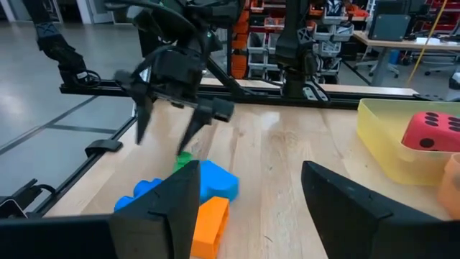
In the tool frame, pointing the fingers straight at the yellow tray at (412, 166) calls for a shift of 25.0 cm to the right and 10.9 cm down.
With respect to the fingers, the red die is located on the right.
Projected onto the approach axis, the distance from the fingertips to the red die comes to 22.4 cm.
